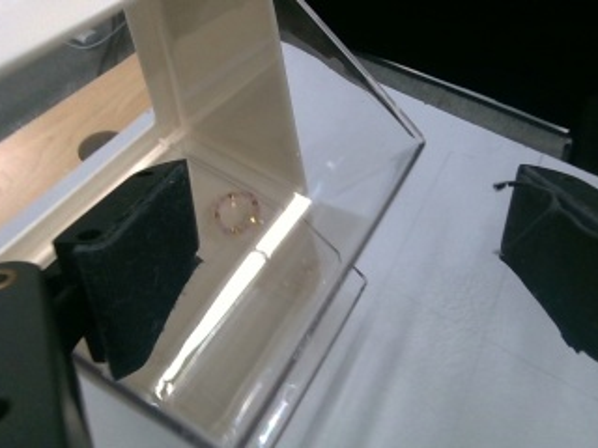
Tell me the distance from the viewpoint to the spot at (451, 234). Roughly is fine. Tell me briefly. Estimated at 377 millimeters.
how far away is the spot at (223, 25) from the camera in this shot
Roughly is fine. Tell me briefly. Maybe 182 millimeters.
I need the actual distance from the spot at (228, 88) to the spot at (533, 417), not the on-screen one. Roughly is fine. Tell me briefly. My estimate is 312 millimeters.
